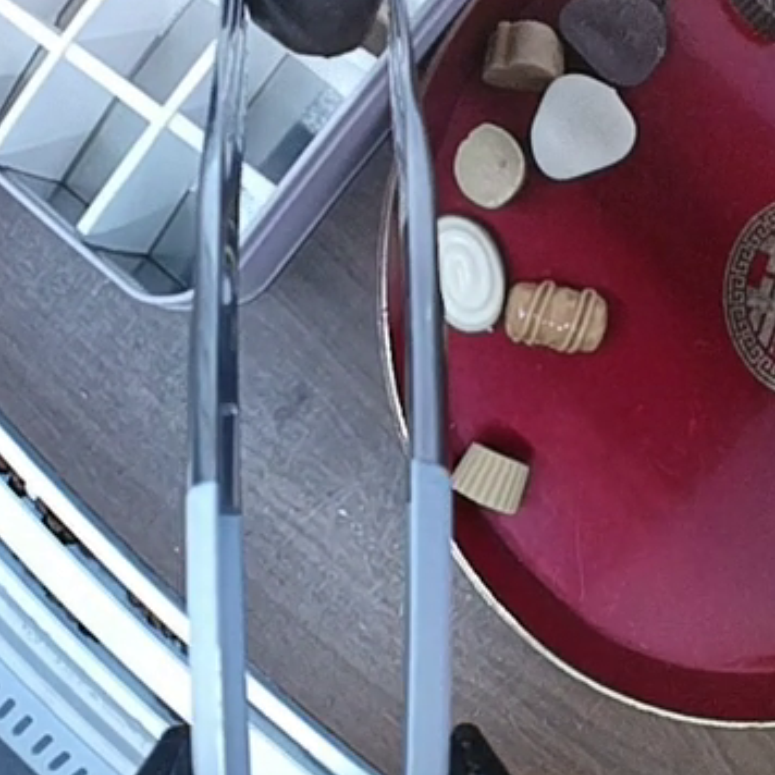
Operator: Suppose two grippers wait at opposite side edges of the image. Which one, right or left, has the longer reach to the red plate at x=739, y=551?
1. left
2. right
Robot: 1. left
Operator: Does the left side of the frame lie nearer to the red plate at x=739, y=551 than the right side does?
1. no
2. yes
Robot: 1. no
